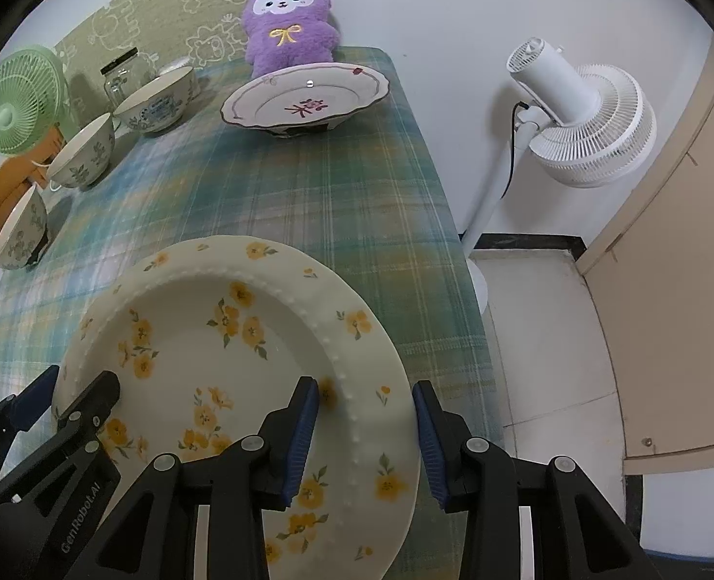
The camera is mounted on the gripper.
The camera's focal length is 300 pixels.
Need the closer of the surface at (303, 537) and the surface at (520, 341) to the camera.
The surface at (303, 537) is nearer.
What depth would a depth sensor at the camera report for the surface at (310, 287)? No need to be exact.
It's about 13 cm away.
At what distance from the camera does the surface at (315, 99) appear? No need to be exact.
29 cm or so.
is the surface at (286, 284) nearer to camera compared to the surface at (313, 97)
Yep
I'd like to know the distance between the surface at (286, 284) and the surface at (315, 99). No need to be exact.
27 cm or so.
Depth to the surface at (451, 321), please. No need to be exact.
Roughly 17 cm.
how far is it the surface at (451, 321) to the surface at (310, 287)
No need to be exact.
My estimate is 9 cm.
